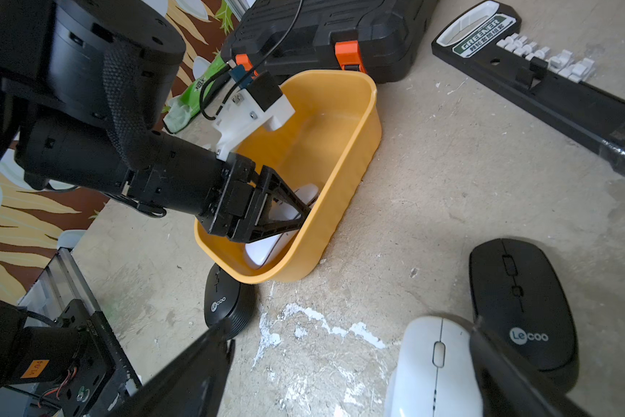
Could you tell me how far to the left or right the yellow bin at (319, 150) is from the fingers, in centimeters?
3.9 cm to the left.
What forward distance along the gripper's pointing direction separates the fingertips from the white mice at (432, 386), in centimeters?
About 3.6 cm.
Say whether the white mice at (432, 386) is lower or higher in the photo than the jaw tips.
Lower.
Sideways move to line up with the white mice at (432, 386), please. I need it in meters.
0.060 m to the right.
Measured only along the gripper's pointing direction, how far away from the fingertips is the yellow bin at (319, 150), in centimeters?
About 27.3 cm.
